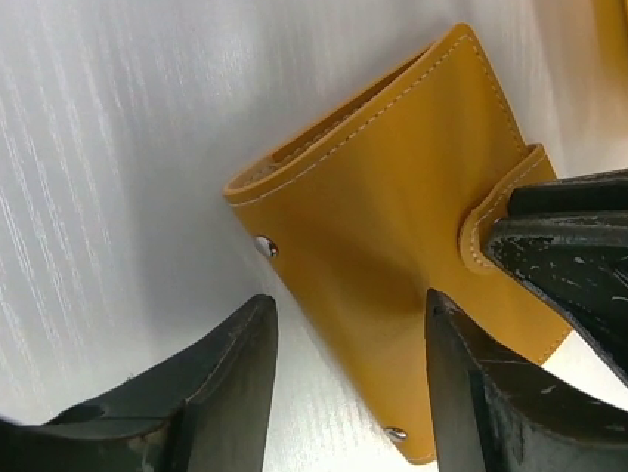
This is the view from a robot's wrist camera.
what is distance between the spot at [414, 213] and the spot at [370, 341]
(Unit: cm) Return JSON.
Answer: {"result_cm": 3.5}
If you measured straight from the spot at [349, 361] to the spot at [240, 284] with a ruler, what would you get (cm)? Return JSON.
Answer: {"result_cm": 3.5}
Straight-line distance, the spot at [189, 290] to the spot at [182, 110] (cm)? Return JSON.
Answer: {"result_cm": 4.3}
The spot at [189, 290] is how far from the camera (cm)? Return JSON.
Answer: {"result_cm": 14.4}
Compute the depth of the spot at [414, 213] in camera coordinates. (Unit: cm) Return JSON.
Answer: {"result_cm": 14.5}
